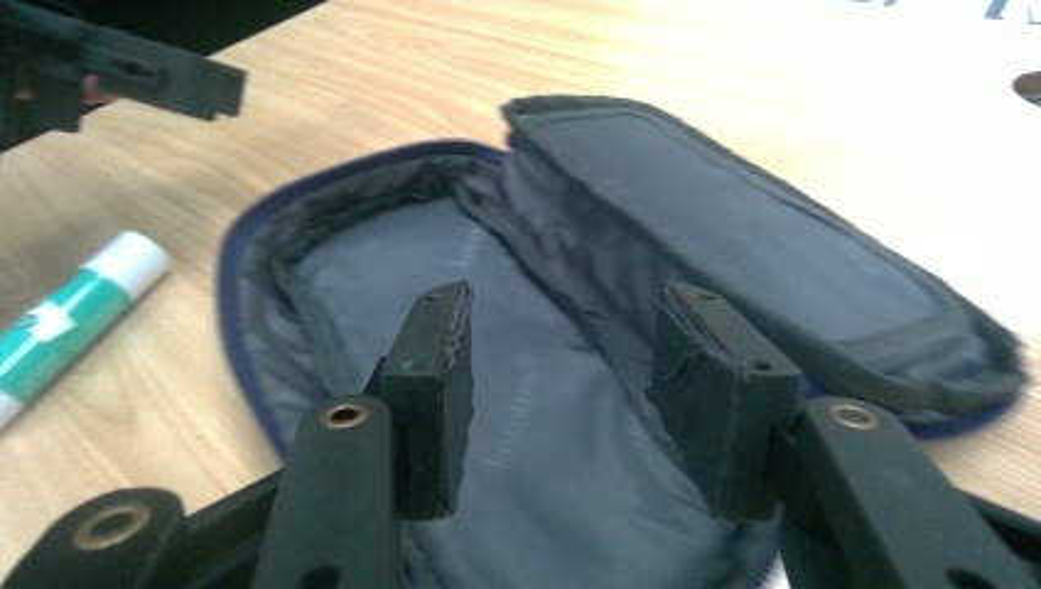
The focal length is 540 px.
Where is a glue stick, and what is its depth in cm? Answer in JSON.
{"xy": [47, 337], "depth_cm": 21.8}
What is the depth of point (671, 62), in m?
0.356
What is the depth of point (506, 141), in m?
0.262
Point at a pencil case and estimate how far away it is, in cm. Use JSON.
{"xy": [617, 207], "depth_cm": 19.8}
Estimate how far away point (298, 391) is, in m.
0.179
